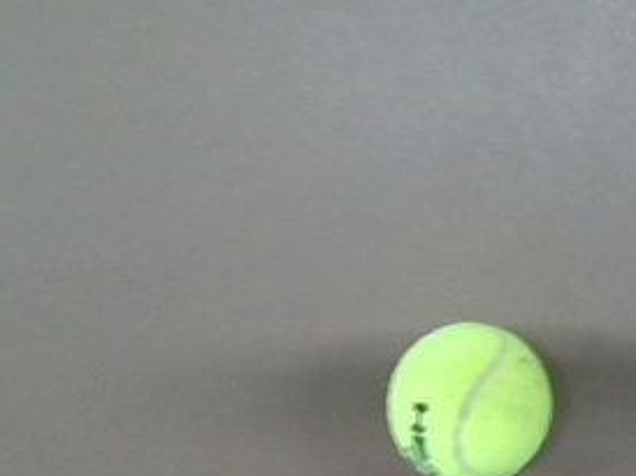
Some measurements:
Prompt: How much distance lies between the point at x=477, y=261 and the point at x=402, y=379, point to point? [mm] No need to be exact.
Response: 67 mm

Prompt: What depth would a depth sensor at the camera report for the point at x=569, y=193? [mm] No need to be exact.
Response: 372 mm

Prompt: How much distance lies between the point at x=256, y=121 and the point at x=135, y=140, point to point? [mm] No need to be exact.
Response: 54 mm

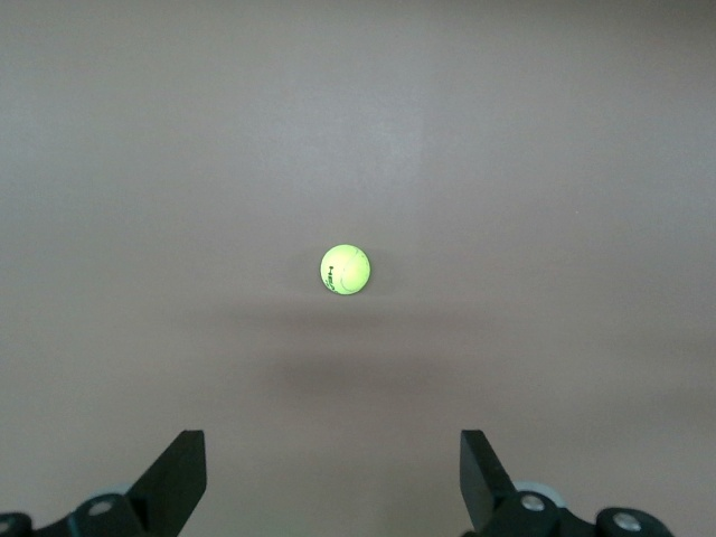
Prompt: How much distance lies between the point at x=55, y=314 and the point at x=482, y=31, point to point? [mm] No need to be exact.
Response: 712 mm

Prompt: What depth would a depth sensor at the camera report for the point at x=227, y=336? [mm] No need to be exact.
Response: 625 mm

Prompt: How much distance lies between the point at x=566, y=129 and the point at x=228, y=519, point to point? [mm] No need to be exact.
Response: 759 mm

